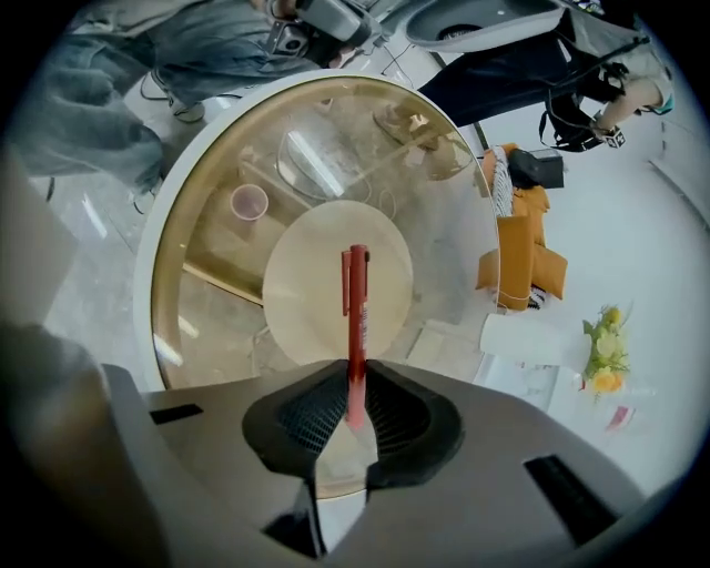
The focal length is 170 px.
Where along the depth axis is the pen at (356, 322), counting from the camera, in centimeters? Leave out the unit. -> 11.3
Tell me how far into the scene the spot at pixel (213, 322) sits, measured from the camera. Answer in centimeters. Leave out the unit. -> 38.1
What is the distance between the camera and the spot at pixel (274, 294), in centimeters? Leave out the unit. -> 30.3
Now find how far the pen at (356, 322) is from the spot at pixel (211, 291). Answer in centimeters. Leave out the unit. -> 47.4
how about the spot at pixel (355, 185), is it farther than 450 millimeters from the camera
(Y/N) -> Y
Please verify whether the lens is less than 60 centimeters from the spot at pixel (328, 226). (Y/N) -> Y
